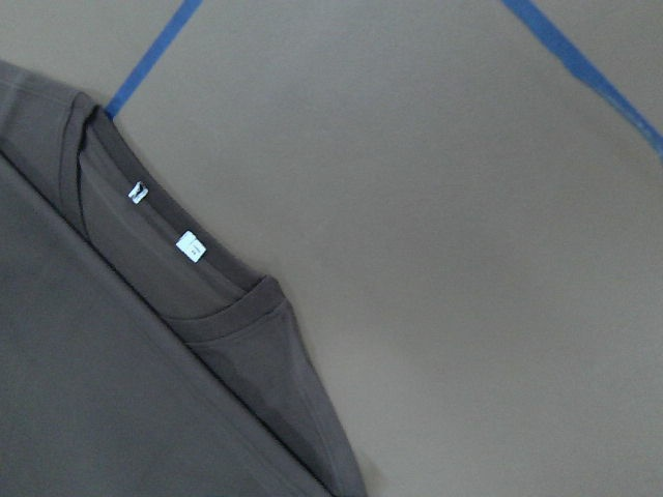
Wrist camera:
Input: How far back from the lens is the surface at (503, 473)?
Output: That's 28 cm.
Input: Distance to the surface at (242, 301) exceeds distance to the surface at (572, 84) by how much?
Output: Depth difference is 7 cm.
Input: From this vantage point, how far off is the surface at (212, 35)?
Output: 30 cm or so.
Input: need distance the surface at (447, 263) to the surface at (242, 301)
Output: Somewhere around 13 cm.
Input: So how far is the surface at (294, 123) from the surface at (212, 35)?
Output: Just about 8 cm.
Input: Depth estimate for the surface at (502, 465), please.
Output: 28 cm.
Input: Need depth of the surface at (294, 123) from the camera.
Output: That's 29 cm.
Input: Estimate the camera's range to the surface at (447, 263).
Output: It's roughly 28 cm from the lens.
